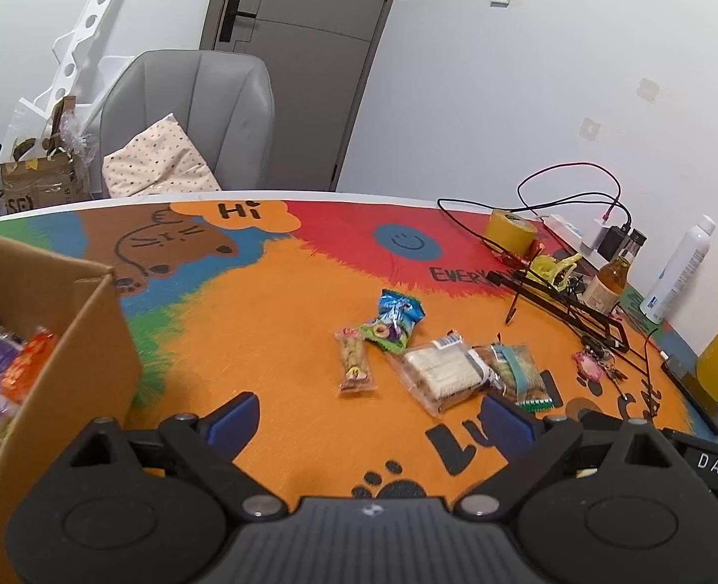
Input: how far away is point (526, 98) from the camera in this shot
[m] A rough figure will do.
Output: 0.94 m
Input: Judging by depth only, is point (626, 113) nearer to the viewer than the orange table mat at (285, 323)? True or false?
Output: false
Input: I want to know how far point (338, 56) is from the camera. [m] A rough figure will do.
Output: 1.68 m
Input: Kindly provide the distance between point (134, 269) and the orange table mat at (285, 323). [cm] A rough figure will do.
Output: 16 cm
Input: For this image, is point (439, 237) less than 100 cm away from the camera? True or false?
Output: true
